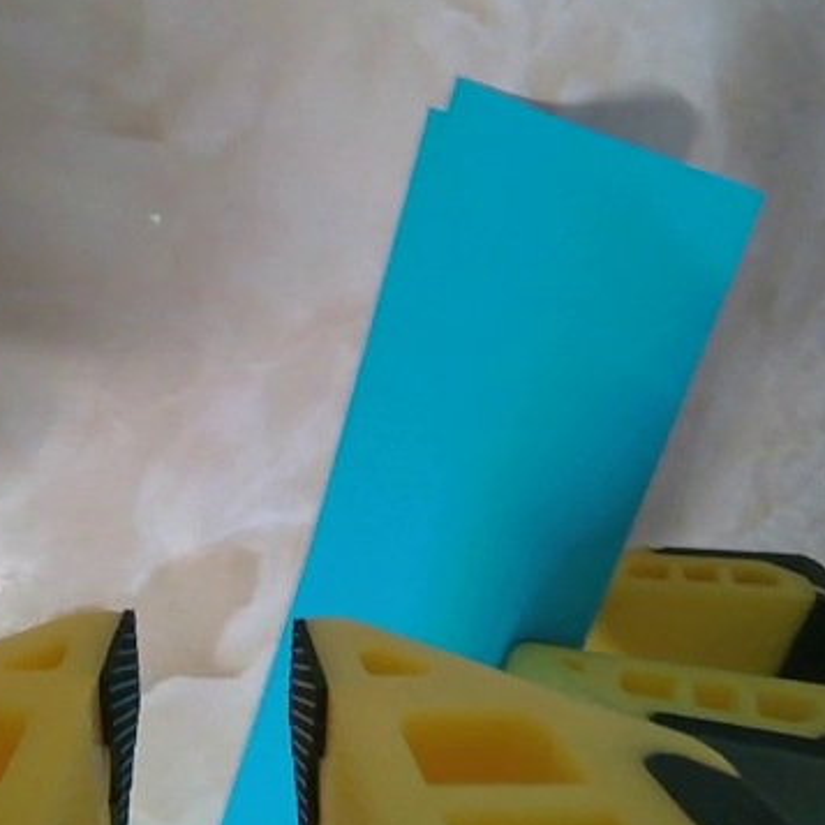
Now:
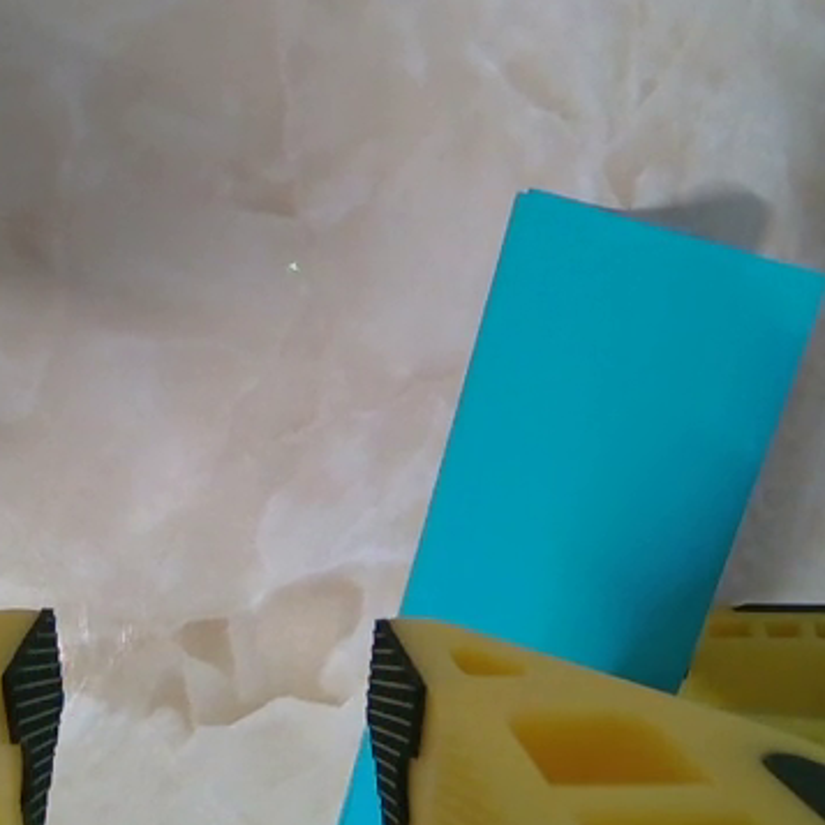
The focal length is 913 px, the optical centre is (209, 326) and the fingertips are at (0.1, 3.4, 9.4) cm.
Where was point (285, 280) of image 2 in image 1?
[154, 220]
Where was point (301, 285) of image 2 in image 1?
[174, 224]
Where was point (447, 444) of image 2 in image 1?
[351, 393]
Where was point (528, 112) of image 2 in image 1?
[440, 14]
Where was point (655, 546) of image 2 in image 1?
[569, 480]
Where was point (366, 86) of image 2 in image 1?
out of view
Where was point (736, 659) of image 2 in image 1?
[649, 602]
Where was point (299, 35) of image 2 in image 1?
out of view
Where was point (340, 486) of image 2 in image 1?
[231, 448]
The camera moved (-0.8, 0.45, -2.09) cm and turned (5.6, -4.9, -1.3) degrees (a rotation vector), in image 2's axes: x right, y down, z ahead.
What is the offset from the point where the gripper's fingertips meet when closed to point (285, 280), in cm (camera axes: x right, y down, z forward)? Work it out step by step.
Match in image 1: (154, 220)
Lens distortion: small
With the camera's turn undone = (154, 220) rotated by (-5.6, 4.9, 1.3) degrees = (234, 310)
Shift in x = 234 - 285 = -51 px
Pixels from centre = 234 - 209 = 25 px
Depth = (focal length * move right - pixels from centre * move ahead) / shift = (913 * (-0.8) - 25 * (-2.09)) / (-51) = (-730.4 - (-52.25)) / (-51) = -678.15 / (-51) = 13.3 cm
Right of the camera = (x - centre x) * depth / focal length = (285 - 209) * 13.3 / 913 = 1.1 cm
Down from the camera = (y - centre y) * depth / focal length = (280 - 326) * 13.3 / 913 = -0.7 cm
From the fingertips = (right, down, depth) - fingertips = (1.1, -0.7, 13.3) - (0.1, 3.4, 9.4) = (1.0, -4.1, 3.9) cm
Would closing now pinch that exact spot? no
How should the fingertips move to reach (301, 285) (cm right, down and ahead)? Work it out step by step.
Match in image 1: (174, 224)
Lens distortion: small
With the camera's turn undone = (174, 224) rotated by (-5.6, 4.9, 1.3) degrees = (253, 314)
Shift in x = 253 - 301 = -48 px
Pixels from centre = 253 - 209 = 44 px
Depth = (focal length * move right - pixels from centre * move ahead) / shift = (913 * (-0.8) - 44 * (-2.09)) / (-48) = (-730.4 - (-91.96)) / (-48) = -638.44 / (-48) = 13.3 cm
Right of the camera = (x - centre x) * depth / focal length = (301 - 209) * 13.3 / 913 = 1.3 cm
Down from the camera = (y - centre y) * depth / focal length = (285 - 326) * 13.3 / 913 = -0.6 cm
From the fingertips = (right, down, depth) - fingertips = (1.3, -0.6, 13.3) - (0.1, 3.4, 9.4) = (1.2, -4.0, 3.9) cm
Would closing now pinch that exact spot? no
